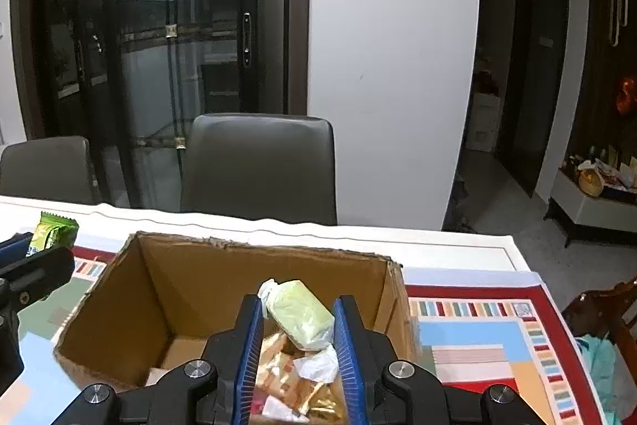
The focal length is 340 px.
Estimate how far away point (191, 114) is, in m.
1.405
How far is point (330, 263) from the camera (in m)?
0.274
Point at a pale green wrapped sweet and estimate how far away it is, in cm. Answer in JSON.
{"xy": [301, 313], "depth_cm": 11.6}
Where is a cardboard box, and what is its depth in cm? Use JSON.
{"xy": [160, 291], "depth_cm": 32.0}
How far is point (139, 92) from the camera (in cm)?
138.0
